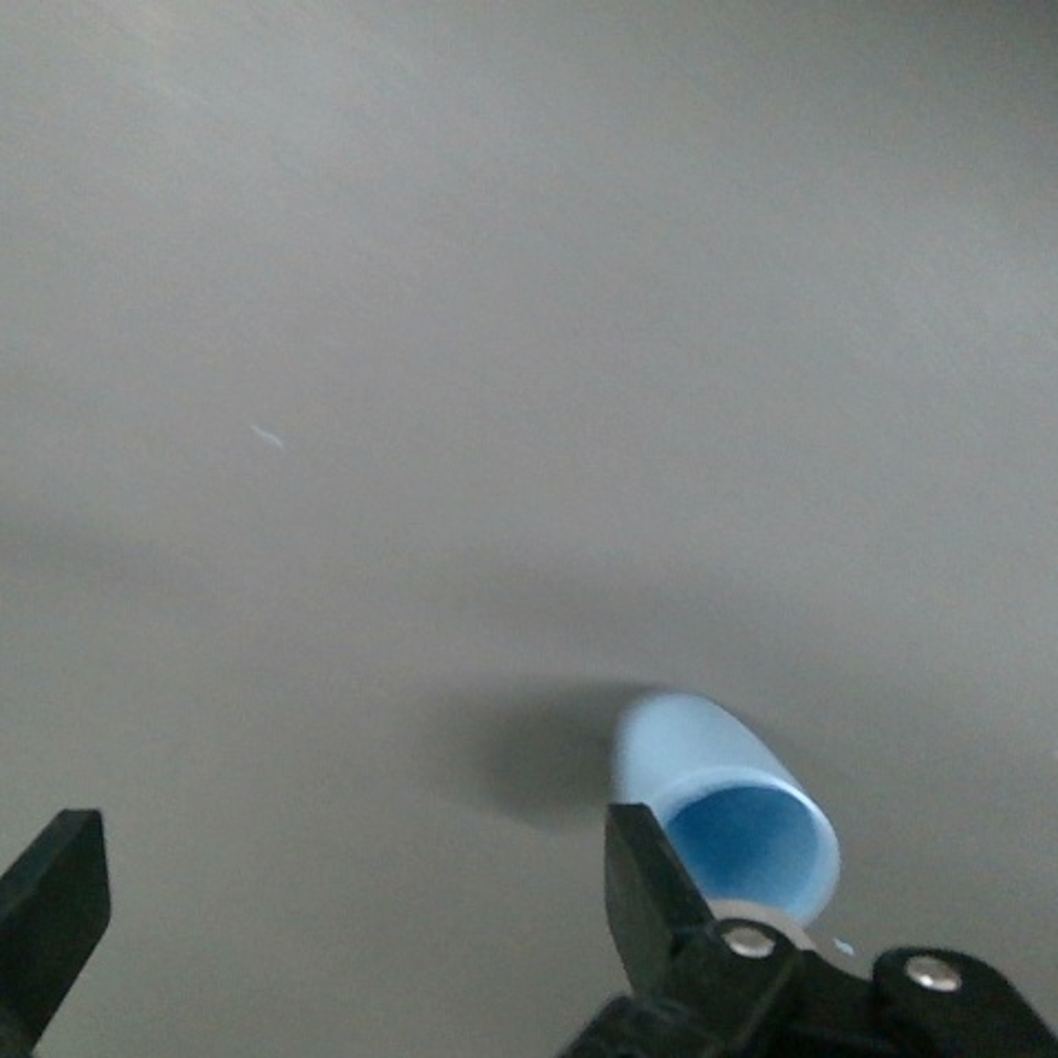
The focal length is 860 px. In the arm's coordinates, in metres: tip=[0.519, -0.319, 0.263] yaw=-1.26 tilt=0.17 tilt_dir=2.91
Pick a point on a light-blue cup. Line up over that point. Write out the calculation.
Light-blue cup: pixel (781, 827)
Where the gripper would land: (438, 538)
Offset right in the image: about 0.159 m
Offset up in the image: about -0.121 m
Image right, in the arm's axes = (cos(yaw), sin(yaw)) = (cos(-1.26), sin(-1.26)) = (0.306, -0.952)
Image up, in the arm's axes = (-sin(yaw), cos(yaw)) = (0.952, 0.306)
Move = offset right * image right + offset up * image up = 0.159 * (0.306, -0.952) + (-0.121) * (0.952, 0.306) = (-0.067, -0.188) m
Goal = tip + move = (0.519, -0.319) + (-0.067, -0.188) = (0.452, -0.507) m
Length of the move = sqrt((-0.067)^2 + (-0.188)^2) = 0.200 m
Lined up before moving (within 0.02 m)? 0.200 >= 0.02, so no
